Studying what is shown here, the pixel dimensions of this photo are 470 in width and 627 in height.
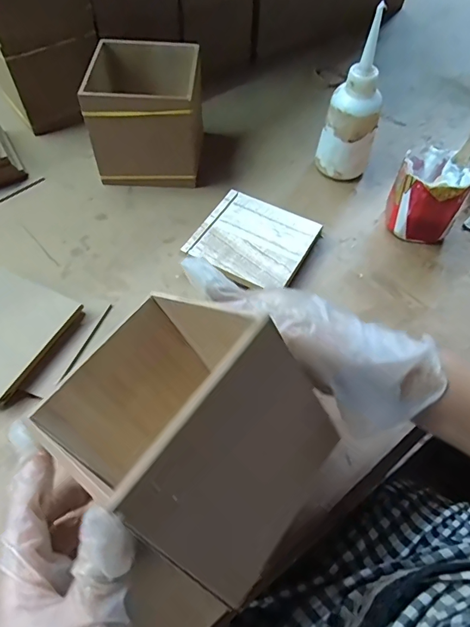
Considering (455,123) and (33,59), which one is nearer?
(33,59)

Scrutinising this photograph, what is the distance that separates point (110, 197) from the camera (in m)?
0.49

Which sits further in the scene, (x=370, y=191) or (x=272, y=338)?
(x=370, y=191)

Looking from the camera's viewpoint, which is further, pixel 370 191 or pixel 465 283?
pixel 370 191

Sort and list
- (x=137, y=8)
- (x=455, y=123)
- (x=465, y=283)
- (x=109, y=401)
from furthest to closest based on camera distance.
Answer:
(x=455, y=123) → (x=137, y=8) → (x=465, y=283) → (x=109, y=401)

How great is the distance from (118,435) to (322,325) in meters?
0.15

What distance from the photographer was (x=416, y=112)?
59.7 centimetres

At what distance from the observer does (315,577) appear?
0.36 m

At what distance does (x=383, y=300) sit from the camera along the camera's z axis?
42.2 centimetres

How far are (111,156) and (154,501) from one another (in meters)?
0.39

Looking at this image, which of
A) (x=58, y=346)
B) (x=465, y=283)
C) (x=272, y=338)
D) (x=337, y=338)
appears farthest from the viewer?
(x=465, y=283)

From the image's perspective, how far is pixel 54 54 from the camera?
1.565 ft

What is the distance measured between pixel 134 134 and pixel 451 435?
1.321 ft

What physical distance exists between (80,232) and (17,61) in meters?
0.20

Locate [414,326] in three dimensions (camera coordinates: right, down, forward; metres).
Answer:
(0.169, 0.012, 0.403)

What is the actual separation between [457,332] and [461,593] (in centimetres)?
21.2

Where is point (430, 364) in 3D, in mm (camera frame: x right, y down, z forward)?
(115, 30, 253)

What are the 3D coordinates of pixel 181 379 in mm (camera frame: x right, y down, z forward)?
(-39, 48, 312)

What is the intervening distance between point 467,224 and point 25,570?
1.657ft

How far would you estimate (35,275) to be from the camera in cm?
42.8

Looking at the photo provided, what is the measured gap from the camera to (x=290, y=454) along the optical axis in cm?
25.8

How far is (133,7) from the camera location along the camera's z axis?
49.1 centimetres

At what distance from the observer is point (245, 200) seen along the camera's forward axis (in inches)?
18.14
